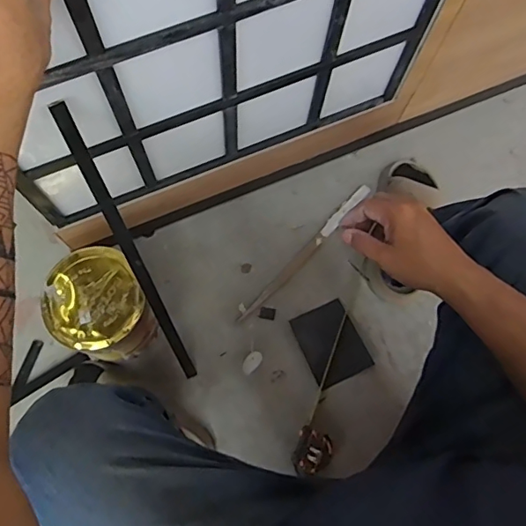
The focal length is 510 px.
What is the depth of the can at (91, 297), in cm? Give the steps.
Edges: (98, 246), (98, 360)
Physical size ≈ 19.5 cm
Size in the image = 360 - 246 = 114 px
Depth = focal length * physical size / size in the image = 510 * 19.5 / 114 = 87.2 cm
